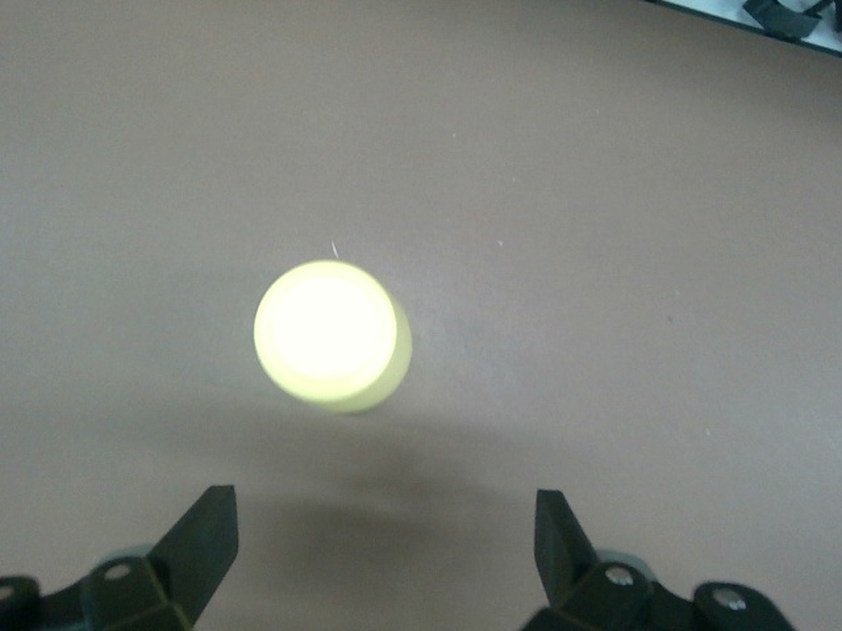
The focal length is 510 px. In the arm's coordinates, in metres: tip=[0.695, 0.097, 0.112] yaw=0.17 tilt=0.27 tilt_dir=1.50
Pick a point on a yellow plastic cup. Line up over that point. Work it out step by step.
Yellow plastic cup: at (332, 331)
Going straight down, the gripper lands at: (388, 458)
Offset right in the picture ~ -0.022 m
Offset up in the picture ~ 0.060 m
Picture right, in the arm's axes = (cos(yaw), sin(yaw)) = (cos(0.17), sin(0.17)) = (0.986, 0.169)
Picture up, in the arm's axes = (-sin(yaw), cos(yaw)) = (-0.169, 0.986)
Move = offset right * picture right + offset up * picture up = -0.022 * (0.986, 0.169) + 0.060 * (-0.169, 0.986) = (-0.032, 0.055) m
Goal = tip + move = (0.695, 0.097) + (-0.032, 0.055) = (0.663, 0.152) m
Length of the move = sqrt((-0.032)**2 + 0.055**2) = 0.064 m
Already lined up (within 0.02 m)? 0.064 >= 0.02, so no
